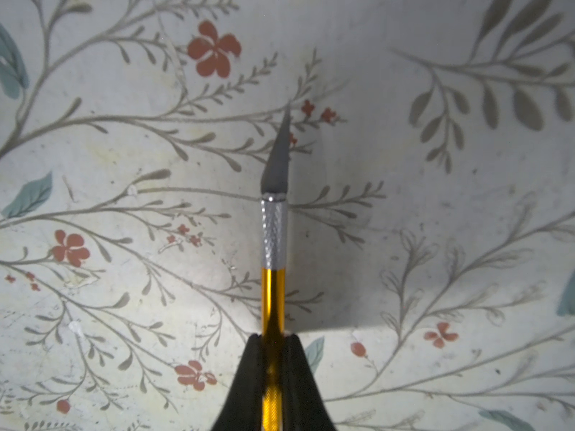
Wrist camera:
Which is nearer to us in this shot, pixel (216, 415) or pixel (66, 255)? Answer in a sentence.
The nearer one is pixel (66, 255).

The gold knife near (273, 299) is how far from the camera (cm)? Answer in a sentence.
Its depth is about 7.9 centimeters.

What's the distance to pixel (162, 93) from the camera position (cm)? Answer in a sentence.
I'd say 7.4 centimeters.

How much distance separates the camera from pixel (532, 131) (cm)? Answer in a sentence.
That's 7.5 centimeters.

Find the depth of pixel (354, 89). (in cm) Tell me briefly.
Approximately 7.3 centimeters.

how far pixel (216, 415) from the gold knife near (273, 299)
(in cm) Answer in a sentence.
I'd say 8.7 centimeters.

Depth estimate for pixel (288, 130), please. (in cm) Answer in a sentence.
It's roughly 7.6 centimeters from the lens.

